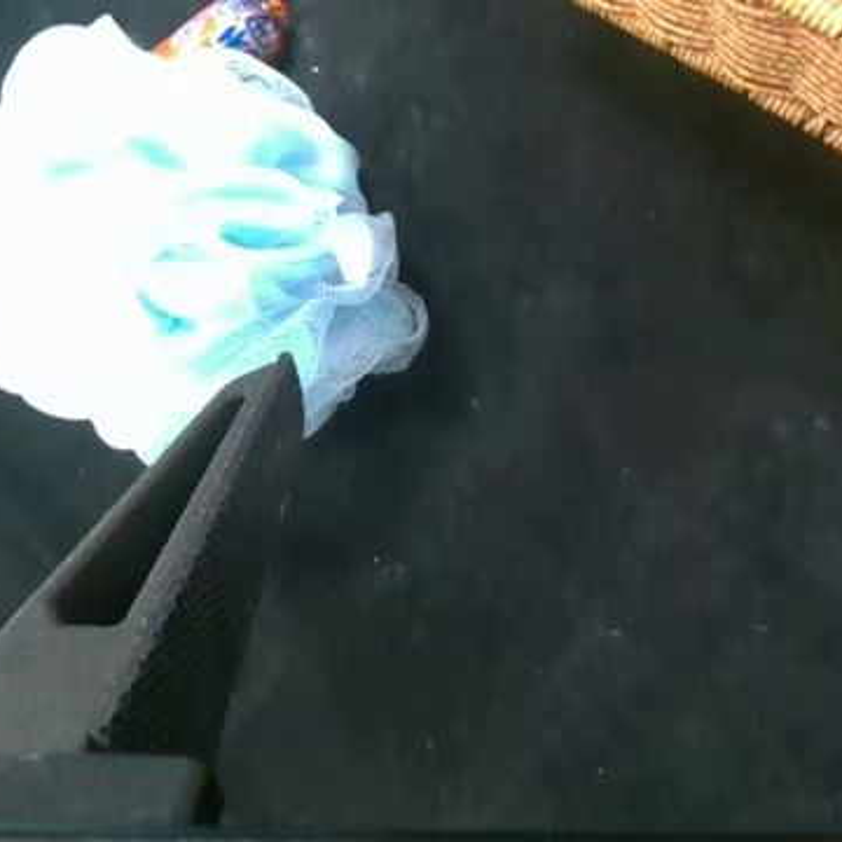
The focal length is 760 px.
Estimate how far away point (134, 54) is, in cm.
22.0
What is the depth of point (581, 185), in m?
0.278
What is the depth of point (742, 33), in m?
0.233
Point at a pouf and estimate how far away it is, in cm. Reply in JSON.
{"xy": [164, 237], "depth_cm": 20.6}
